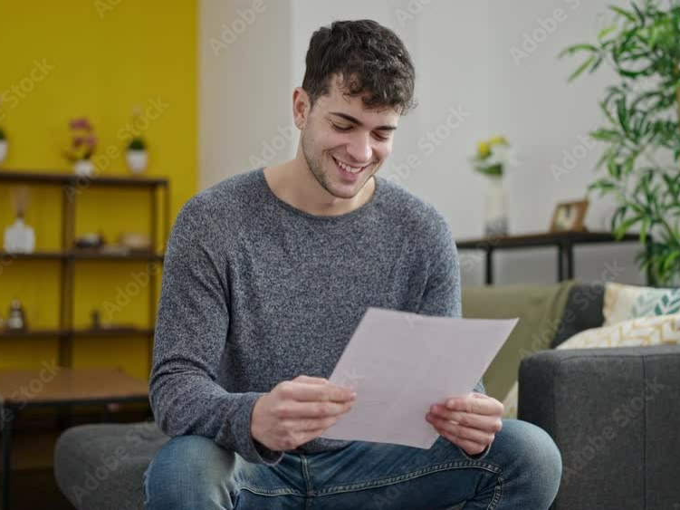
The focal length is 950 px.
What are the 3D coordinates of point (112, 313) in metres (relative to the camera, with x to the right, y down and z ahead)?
(-1.37, 0.35, 5.75)

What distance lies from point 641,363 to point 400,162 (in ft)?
9.29

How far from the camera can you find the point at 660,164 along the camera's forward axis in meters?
3.82

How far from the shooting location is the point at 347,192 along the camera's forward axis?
1.64 m

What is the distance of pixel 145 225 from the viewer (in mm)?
5850

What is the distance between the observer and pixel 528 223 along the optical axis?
464cm

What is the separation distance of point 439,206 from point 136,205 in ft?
6.73

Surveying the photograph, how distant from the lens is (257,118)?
16.4 ft

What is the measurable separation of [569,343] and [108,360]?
3770mm

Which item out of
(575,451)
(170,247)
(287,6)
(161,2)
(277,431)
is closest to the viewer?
(277,431)

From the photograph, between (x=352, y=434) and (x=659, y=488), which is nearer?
(x=352, y=434)

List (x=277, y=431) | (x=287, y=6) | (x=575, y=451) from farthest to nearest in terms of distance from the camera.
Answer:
(x=287, y=6) → (x=575, y=451) → (x=277, y=431)

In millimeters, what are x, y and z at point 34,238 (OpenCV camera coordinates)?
(-1767, -94, 5546)

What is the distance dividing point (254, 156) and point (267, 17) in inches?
27.9

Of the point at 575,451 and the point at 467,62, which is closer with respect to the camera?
the point at 575,451

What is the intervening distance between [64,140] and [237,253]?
170 inches

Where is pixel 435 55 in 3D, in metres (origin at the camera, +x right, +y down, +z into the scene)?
(0.49, -1.01, 4.81)

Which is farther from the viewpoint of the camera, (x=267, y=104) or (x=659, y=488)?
(x=267, y=104)

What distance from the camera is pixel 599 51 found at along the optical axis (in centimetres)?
339

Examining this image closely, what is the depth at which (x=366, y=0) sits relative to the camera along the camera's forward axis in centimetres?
469

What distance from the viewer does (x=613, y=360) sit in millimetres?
1948

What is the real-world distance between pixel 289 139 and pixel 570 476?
2.96 meters

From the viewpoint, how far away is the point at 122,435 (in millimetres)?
2497
